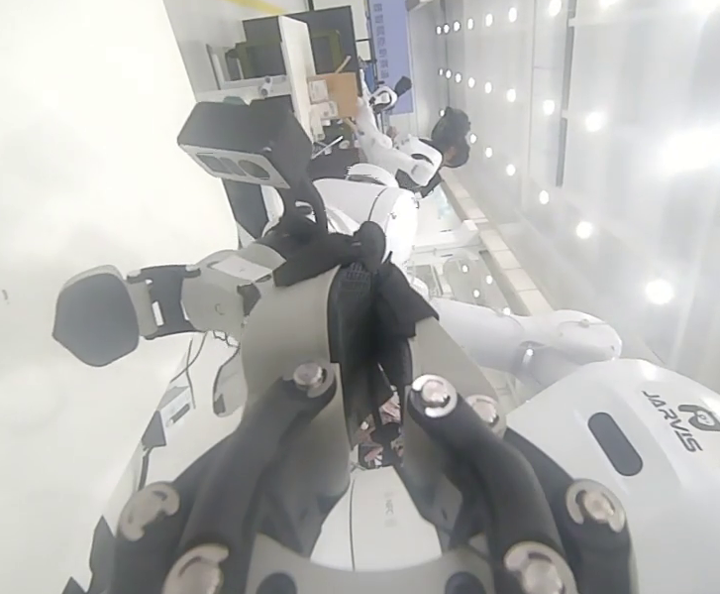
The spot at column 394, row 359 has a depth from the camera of 120 millimeters.
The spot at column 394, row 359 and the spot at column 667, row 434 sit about 382 millimeters from each other.
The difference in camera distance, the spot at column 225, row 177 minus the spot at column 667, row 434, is -116 millimeters.
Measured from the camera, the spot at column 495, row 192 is 6659 millimeters away.
